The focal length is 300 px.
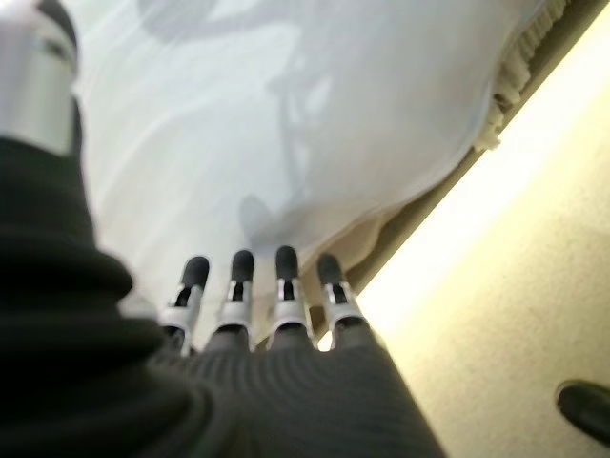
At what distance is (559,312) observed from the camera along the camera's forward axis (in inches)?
15.33

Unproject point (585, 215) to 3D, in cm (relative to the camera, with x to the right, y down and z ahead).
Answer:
(40.1, 0.6, 40.5)

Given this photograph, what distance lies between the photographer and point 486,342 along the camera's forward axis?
422 mm

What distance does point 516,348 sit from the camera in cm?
40.3

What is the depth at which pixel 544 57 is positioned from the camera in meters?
0.32

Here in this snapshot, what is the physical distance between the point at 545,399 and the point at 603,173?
302 millimetres

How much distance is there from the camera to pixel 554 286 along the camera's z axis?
40.0 centimetres

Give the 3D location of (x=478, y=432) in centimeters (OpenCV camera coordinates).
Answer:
(25.6, 29.0, 39.9)

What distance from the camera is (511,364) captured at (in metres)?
0.40

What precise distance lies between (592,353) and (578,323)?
34 millimetres

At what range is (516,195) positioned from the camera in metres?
0.45

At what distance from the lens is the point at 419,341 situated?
0.46 m

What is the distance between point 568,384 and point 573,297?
0.341ft

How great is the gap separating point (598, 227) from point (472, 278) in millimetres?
159
